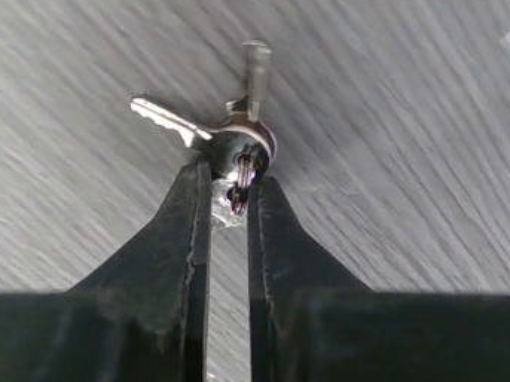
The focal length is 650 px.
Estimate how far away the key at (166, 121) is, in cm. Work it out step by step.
Real span ≈ 1.9 cm
Edge pixels: (131, 103), (206, 142)
Span in the image = √((206 - 131)² + (142 - 103)²) = 85 px
Distance = focal length · real span / span in the image = 650 · 1.9 / 85 = 14.5 cm
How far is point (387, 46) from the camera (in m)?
0.136
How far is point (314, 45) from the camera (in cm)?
13.5
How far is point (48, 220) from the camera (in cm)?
15.5
